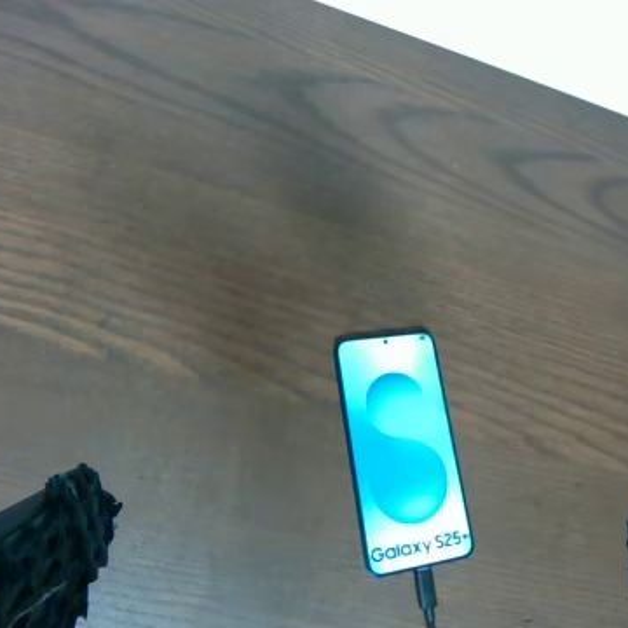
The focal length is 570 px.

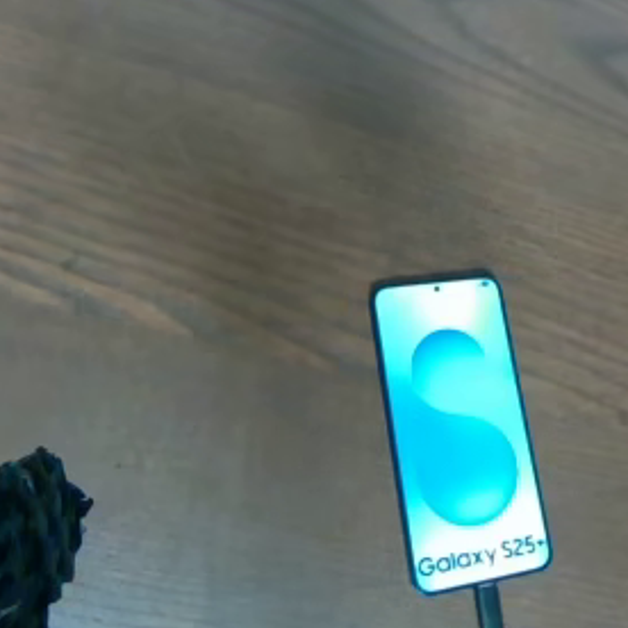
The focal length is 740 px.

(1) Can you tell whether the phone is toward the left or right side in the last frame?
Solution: right
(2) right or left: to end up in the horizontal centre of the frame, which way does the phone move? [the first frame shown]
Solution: left
